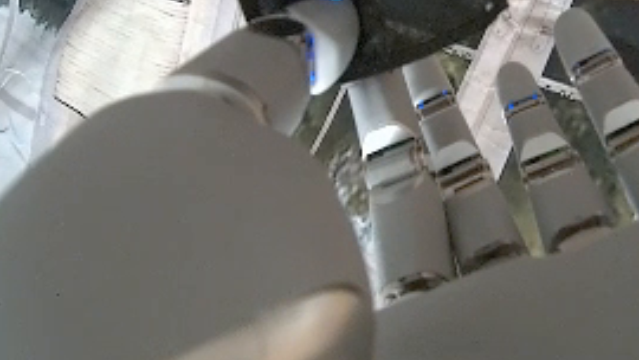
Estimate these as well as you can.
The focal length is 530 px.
is pixel column 43, row 31 further away than 30 cm from cam
Reply YES or NO.
Answer: YES
Distance from pixel column 105, row 20 to pixel column 140, row 62 in centimeters?
Answer: 4.9 cm
What distance separates pixel column 43, row 31 from pixel column 159, row 31 in centimeters?
Answer: 14.5 cm
Which is closer to the camera if you compare pixel column 43, row 121 and pixel column 159, row 31?
Answer: Pixel column 159, row 31
